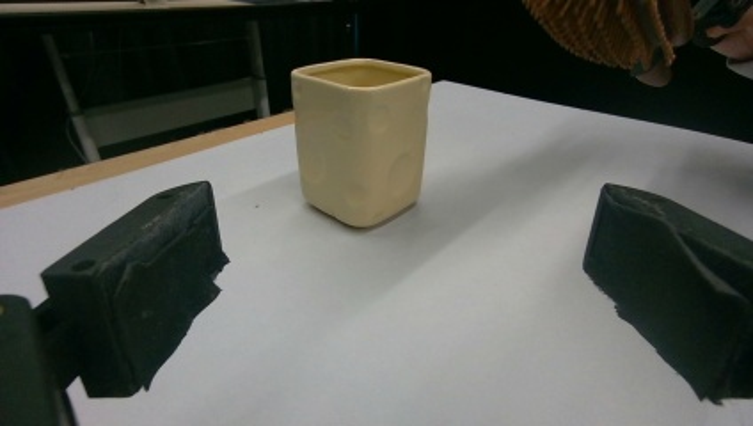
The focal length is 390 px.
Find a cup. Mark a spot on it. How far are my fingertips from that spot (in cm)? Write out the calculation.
Where the fingertips would meet: at (410, 220), depth ~ 11.2 cm
Cup: at (359, 137), depth ~ 25.4 cm
Ahead = object depth - fingertip depth = 25.4 - 11.2 = 14.2 cm
Right of the fingertips ~ -2.1 cm
Down from the fingertips ~ -5.2 cm
Total distance = sqrt(ahead**2 + right**2 + down**2) = sqrt(14.2**2 + (-2.1)**2 + (-5.2)**2) = 15.3 cm
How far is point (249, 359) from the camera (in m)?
0.199
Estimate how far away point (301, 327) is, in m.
0.219
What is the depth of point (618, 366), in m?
0.201
